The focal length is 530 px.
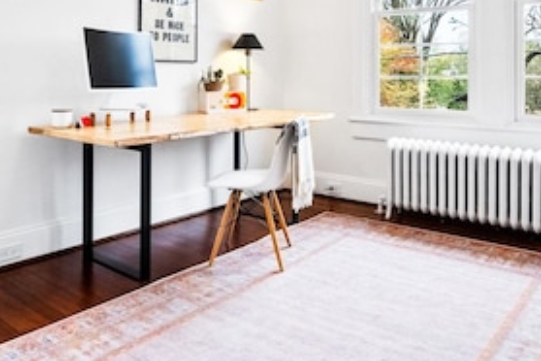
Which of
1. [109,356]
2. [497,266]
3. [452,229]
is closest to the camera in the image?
[109,356]

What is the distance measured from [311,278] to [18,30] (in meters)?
2.17

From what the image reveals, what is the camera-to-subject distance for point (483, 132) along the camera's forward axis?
3.95m

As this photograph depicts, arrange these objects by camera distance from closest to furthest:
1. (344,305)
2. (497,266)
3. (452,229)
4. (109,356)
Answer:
(109,356) < (344,305) < (497,266) < (452,229)

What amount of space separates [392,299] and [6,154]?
7.36 feet

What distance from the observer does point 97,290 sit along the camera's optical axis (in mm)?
2875

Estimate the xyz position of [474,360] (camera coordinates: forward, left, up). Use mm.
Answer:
(2255, -789, -673)

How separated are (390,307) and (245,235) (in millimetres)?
1319

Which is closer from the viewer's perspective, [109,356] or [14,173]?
[109,356]

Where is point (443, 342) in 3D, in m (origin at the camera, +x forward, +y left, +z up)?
(2.38, -0.71, -0.64)

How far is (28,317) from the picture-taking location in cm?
256

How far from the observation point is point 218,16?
4.23 meters

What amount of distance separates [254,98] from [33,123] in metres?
2.08

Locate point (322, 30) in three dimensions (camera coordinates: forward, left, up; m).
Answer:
(4.66, -0.47, 1.37)

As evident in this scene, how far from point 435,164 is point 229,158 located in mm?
1624

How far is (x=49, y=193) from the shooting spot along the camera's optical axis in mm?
3271

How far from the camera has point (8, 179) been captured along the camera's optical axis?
3.07 meters

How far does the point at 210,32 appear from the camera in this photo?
419cm

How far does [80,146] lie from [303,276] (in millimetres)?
1608

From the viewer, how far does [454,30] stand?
4.03 meters

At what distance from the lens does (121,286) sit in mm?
2932

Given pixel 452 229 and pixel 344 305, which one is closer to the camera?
pixel 344 305

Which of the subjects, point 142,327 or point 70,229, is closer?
point 142,327
